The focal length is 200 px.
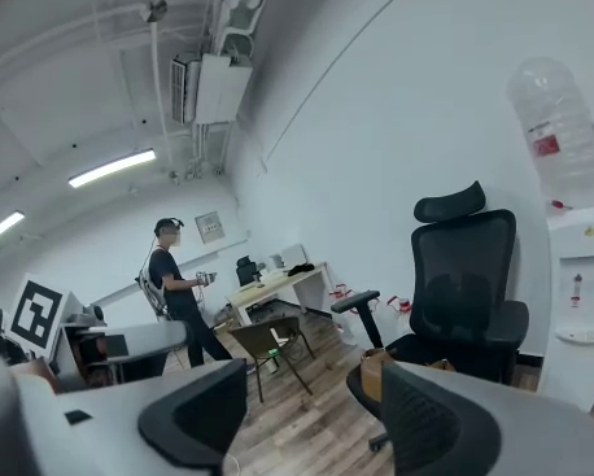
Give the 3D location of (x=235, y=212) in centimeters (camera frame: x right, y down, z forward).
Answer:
(-127.7, -55.1, 403.5)

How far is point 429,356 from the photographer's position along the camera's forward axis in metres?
0.596

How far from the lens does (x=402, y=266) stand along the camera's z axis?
1.160 metres

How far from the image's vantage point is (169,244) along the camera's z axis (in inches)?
69.67

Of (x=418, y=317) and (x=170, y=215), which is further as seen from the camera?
(x=170, y=215)

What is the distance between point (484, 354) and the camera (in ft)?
1.511

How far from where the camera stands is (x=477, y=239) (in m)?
0.655

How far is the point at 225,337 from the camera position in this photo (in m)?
2.899

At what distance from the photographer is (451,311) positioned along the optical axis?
2.206ft

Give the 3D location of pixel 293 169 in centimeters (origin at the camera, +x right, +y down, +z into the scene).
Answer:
(-3.7, -69.6, 196.5)

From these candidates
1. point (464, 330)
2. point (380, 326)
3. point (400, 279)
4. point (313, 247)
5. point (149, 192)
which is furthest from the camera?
point (149, 192)

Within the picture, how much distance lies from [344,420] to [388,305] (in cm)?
74.2

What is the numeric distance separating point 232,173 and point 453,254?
375.9 cm

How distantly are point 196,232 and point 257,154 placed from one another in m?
2.073

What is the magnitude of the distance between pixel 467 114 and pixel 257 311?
386.2 cm

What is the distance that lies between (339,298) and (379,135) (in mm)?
1266

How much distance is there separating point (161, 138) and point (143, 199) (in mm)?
1530

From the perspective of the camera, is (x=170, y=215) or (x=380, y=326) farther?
(x=170, y=215)

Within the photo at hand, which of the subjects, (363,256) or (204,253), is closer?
(363,256)

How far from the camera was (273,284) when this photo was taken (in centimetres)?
180.0

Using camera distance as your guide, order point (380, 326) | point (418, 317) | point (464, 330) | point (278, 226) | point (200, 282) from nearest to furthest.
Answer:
point (464, 330)
point (418, 317)
point (380, 326)
point (200, 282)
point (278, 226)

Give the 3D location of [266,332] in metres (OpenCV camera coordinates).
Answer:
(-0.208, 0.615, 1.183)

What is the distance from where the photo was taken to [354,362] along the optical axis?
1.285m
